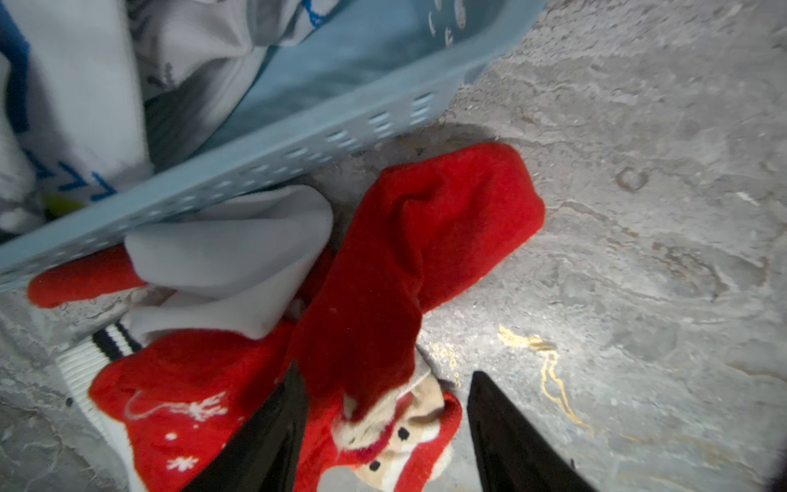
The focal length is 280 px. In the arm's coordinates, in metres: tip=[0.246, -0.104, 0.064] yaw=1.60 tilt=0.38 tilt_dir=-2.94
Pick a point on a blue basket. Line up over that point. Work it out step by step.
Blue basket: pixel (394, 48)
Where the gripper would land: (390, 371)
Gap right in the image ≈ 0.001 m
Gap up in the image ≈ 0.128 m
Image right, in the arm's axes = (cos(yaw), sin(yaw)) = (cos(1.60), sin(1.60)) = (-0.029, 1.000)
Image up, in the arm's axes = (-sin(yaw), cos(yaw)) = (-1.000, -0.029)
Move = gap right × image right + gap up × image up = 0.001 × (-0.029, 1.000) + 0.128 × (-1.000, -0.029) = (-0.128, -0.003) m
New position = tip + move = (0.246, -0.104) + (-0.128, -0.003) = (0.118, -0.107) m
Distance to move = √((-0.128)² + (-0.003)²) = 0.128 m
Already lined up (within 0.02 m)? 0.128 ≥ 0.02, so no
